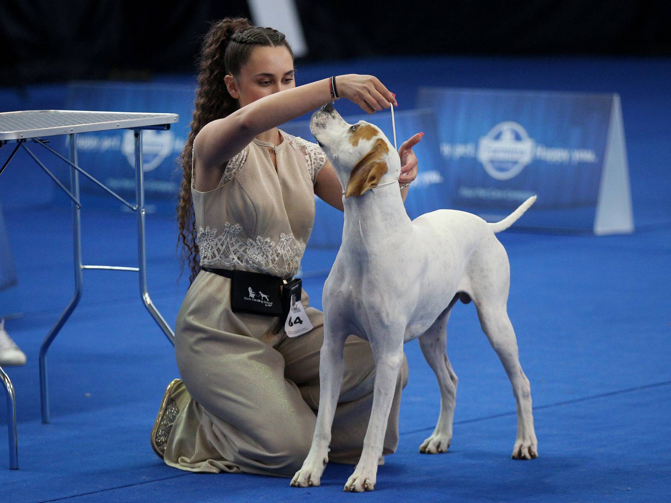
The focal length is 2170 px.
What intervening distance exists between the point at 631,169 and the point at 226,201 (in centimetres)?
1238

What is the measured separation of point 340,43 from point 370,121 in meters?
22.9

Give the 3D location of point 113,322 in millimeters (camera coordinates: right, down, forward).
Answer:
(-1036, 329, 10103)

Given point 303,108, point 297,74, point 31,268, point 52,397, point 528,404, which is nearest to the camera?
point 303,108

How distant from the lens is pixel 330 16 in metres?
35.3

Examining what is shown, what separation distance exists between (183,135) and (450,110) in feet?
6.11

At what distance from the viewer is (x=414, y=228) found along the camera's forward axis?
18.4ft

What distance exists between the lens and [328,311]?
5.58 meters

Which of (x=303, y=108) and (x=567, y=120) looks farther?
(x=567, y=120)

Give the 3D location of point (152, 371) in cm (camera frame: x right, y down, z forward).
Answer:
(-72, 47, 851)

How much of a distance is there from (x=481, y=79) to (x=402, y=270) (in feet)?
79.1

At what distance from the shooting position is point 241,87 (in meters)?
6.07

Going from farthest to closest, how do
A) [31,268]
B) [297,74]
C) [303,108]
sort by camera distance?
[297,74]
[31,268]
[303,108]

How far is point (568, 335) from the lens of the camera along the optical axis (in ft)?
30.7

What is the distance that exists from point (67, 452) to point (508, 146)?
827cm

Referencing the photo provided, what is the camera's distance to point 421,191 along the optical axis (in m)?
12.8

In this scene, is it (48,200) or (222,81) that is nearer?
(222,81)

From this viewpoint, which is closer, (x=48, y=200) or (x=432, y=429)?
(x=432, y=429)

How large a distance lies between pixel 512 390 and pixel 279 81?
1.52 m

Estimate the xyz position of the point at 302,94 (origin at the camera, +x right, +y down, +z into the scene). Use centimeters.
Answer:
(-8, -38, 521)

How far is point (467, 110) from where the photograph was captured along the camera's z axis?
1484 cm

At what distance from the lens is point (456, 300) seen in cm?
626

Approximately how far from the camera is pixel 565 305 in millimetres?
10413
